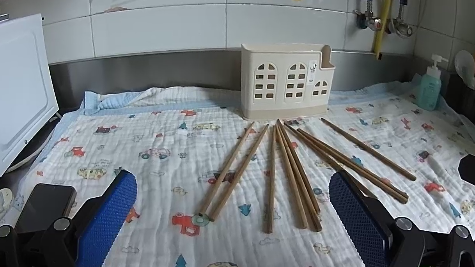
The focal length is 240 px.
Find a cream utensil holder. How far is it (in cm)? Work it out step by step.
Pixel: (286, 87)
Edge pixels: (287, 44), (287, 118)
Apparent span = 118 − 44 = 74 px
Real span ≈ 15.2 cm
Depth = focal length × real span ÷ apparent span = 240 × 15.2 ÷ 74 = 49.3 cm
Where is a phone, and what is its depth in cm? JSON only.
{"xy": [45, 205], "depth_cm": 22.8}
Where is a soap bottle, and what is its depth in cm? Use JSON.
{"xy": [430, 87], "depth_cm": 50.0}
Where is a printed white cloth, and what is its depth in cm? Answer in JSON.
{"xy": [160, 165], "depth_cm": 34.3}
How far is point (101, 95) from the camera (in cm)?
51.9
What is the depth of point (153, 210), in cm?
26.2
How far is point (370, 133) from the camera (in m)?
0.424
